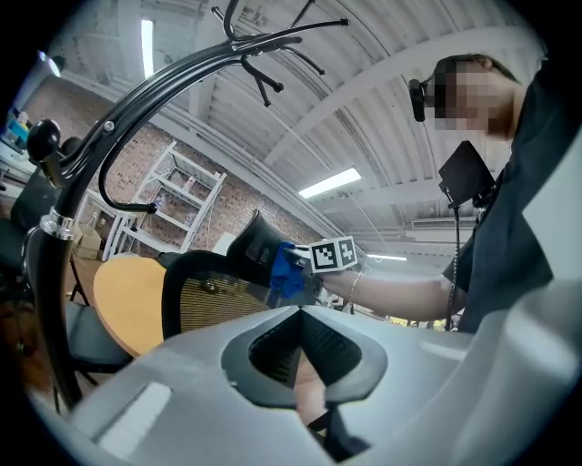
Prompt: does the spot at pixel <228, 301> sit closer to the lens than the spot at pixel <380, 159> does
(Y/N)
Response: Y

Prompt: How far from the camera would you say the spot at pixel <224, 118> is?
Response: 1.90 meters

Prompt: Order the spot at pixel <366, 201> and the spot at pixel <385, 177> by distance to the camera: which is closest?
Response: the spot at pixel <385, 177>

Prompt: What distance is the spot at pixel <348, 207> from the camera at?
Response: 2.65 meters

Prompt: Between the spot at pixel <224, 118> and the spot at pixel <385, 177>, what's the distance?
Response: 3.01 meters

